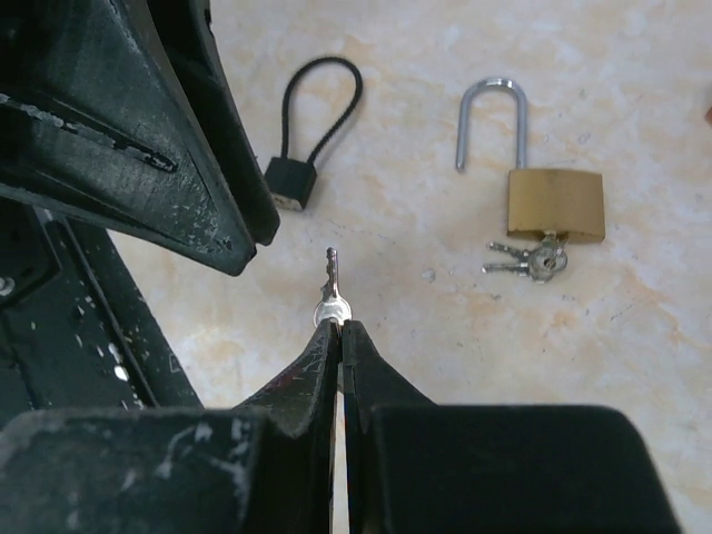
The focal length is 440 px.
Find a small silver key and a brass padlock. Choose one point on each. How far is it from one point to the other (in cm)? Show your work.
Small silver key: at (540, 261), depth ≈ 26.2 cm
Brass padlock: at (554, 203), depth ≈ 26.6 cm
Gap across the image ≈ 3.8 cm
Depth gap = 26.6 - 26.2 = 0.4 cm
Distance = sqrt(gap across the image^2 + depth gap^2) = sqrt(3.8^2 + 0.4^2) = 3.8 cm
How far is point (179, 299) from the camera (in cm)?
30.1
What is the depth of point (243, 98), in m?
0.353
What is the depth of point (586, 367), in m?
0.248
